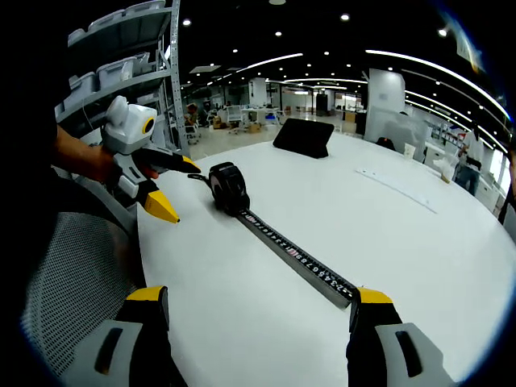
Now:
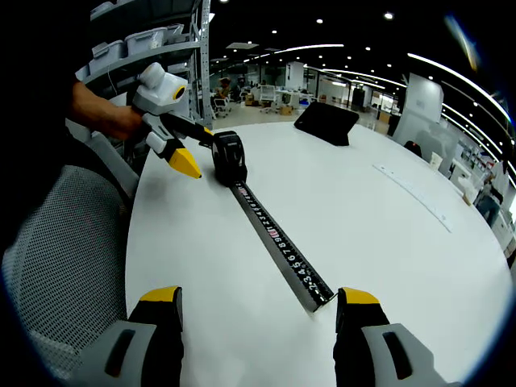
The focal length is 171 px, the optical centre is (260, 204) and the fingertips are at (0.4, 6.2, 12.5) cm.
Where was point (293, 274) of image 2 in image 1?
[320, 282]
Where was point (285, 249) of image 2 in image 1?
[307, 263]
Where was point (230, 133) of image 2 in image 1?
[227, 164]
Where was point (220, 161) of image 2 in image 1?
[223, 193]
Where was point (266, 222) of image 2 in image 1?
[283, 244]
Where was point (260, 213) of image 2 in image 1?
[275, 236]
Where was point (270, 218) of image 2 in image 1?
[285, 239]
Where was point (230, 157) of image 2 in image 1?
[233, 188]
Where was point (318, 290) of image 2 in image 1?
[344, 289]
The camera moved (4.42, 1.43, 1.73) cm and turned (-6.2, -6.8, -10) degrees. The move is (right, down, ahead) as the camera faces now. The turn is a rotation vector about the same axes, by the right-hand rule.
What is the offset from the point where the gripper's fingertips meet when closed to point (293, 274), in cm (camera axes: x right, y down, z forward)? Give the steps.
In image 1: (320, 282)
Lens distortion: too large to triangulate
Estimated depth ~ 16.4 cm
Right of the camera ~ 3.4 cm
Down from the camera ~ 7.2 cm
From the fingertips = (right, down, depth) - fingertips = (3.4, 7.2, 16.4) - (0.4, 6.2, 12.5) = (3.0, 1.0, 3.9) cm
Between the fingers? no
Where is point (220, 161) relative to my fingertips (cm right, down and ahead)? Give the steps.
In image 1: (223, 193)
Lens distortion: small
Without the rotation = (223, 193) rotated by (6.2, 6.8, 10) degrees = (247, 170)
Parallax in x = 247 - 220 = 27 px
Pixels from centre = 247 - 260 = -13 px
Depth = (focal length * move right - pixels from centre * move ahead) / parallax = (171 * 4.42 - (-13) * 1.73) / 27 = (755.82 - (-22.49)) / 27 = 778.31 / 27 = 28.8 cm
Right of the camera ~ -7.0 cm
Down from the camera ~ -7.5 cm
From the fingertips = (right, down, depth) - fingertips = (-7.0, -7.5, 28.8) - (0.4, 6.2, 12.5) = (-7.4, -13.7, 16.3) cm
Between the fingers? no
